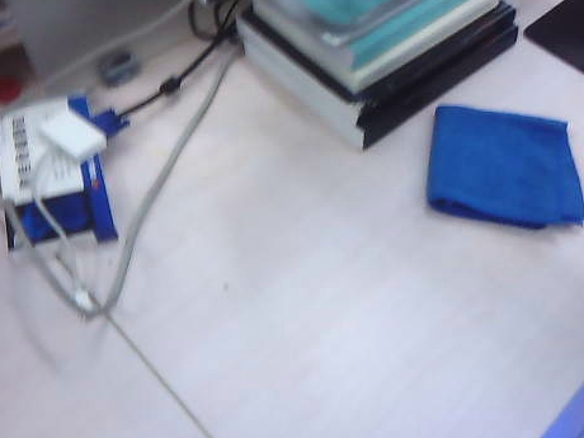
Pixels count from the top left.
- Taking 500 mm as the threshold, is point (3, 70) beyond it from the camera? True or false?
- true
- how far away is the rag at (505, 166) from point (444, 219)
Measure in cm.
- 9.8 cm
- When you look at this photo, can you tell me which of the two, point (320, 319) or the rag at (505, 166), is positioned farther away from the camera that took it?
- the rag at (505, 166)
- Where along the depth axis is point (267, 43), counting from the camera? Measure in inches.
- 27.3 in
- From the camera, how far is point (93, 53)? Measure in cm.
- 67.1 cm
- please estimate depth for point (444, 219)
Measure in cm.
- 61.0 cm
